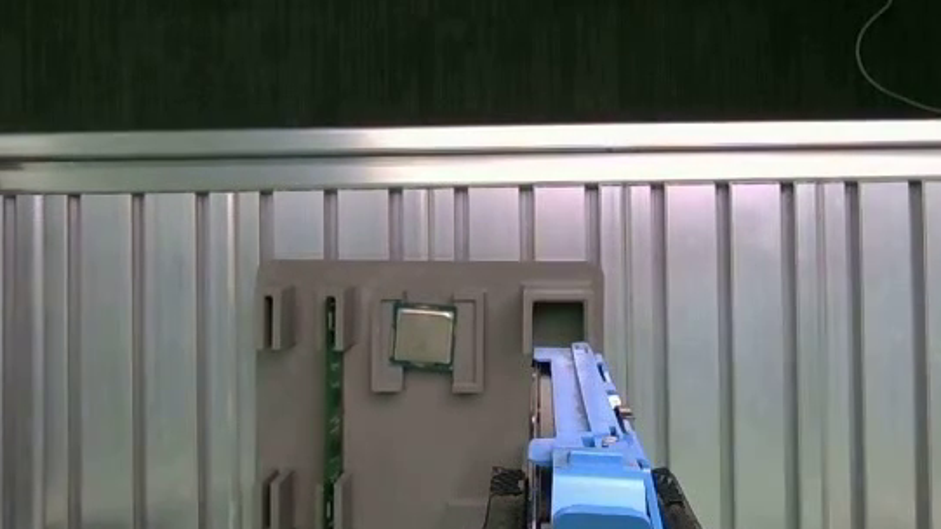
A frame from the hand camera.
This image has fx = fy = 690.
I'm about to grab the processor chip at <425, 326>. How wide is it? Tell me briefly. About 0.034 m, judging by the image.
